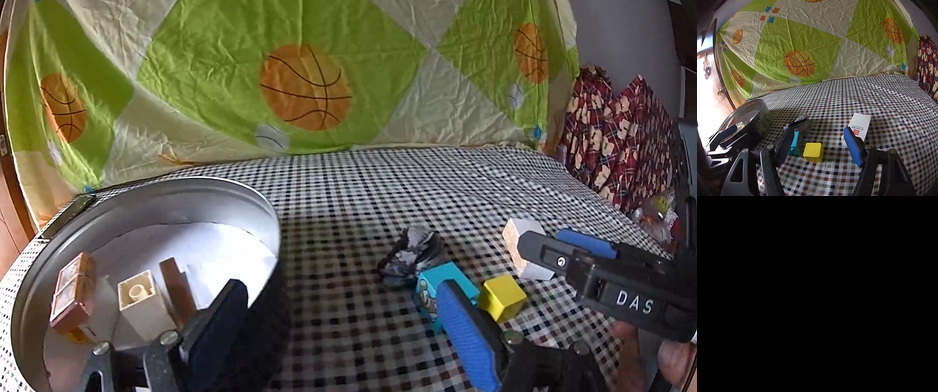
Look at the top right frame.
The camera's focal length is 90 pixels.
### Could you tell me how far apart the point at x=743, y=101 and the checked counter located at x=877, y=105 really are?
~927 mm.

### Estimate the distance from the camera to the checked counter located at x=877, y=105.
~226 mm.

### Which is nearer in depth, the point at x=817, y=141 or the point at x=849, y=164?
The point at x=849, y=164.

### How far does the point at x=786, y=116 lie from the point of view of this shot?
~291 mm.

